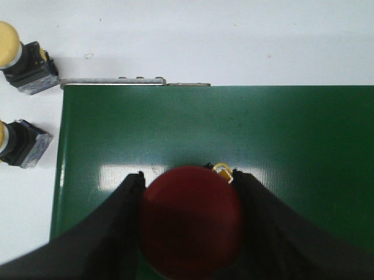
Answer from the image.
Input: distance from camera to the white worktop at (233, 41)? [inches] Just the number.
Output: 11.4
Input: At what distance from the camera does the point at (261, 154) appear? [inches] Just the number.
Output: 8.0
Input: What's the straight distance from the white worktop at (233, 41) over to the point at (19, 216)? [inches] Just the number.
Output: 10.3
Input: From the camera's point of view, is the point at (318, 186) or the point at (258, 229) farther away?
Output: point at (318, 186)
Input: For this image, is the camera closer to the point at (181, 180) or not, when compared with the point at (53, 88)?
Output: yep
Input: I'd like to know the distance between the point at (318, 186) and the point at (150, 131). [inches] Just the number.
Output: 4.9
